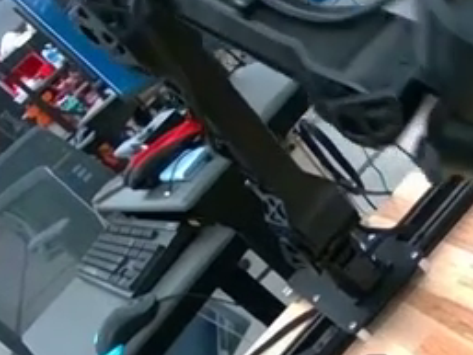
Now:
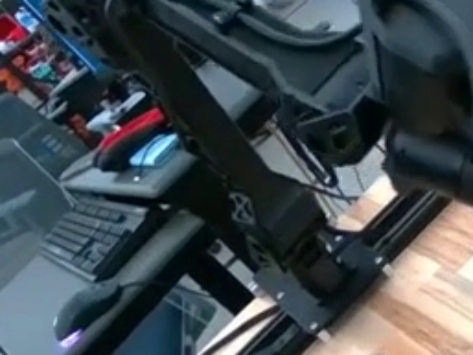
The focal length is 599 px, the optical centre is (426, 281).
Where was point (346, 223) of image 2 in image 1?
[378, 221]
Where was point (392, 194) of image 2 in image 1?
[425, 187]
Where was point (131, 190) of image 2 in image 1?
[162, 205]
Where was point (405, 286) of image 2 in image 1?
[443, 279]
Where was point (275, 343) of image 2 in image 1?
[314, 345]
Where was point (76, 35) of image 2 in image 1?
[106, 42]
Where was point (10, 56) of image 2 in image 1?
[39, 92]
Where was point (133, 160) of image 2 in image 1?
[163, 176]
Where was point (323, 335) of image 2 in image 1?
[362, 334]
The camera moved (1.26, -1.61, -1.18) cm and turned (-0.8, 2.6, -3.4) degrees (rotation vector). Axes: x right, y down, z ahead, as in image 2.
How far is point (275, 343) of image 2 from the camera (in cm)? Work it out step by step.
Same point in image 1: (314, 345)
Lens distortion: small
Corrected for the turn = (314, 345) rotated by (0.8, -2.6, 3.4) degrees = (282, 330)
Shift in y = 330 - 343 = -13 px
Pixels from centre = 330 - 281 = 49 px
Depth = (focal length · move down - pixels from centre · move ahead) / shift = (599 · (-1.61) - 49 · (-1.18)) / (-13) = (-964.39 - (-57.82)) / (-13) = -906.57 / (-13) = 69.7 cm
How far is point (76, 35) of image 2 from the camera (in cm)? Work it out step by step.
Same point in image 1: (106, 42)
Lens distortion: too large to triangulate
Estimated depth ≈ 46.3 cm
